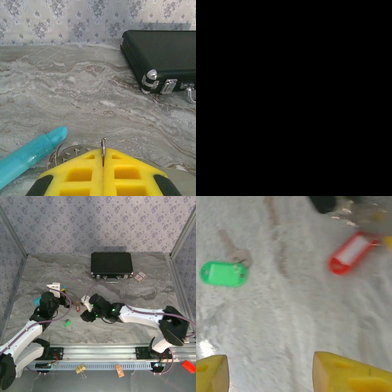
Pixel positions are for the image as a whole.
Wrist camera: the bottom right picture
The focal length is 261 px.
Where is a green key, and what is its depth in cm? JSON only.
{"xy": [224, 273], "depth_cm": 24.4}
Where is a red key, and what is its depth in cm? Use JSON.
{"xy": [352, 253], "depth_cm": 20.7}
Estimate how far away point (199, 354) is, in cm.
22.7
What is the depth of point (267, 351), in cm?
21.3
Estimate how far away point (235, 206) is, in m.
0.27
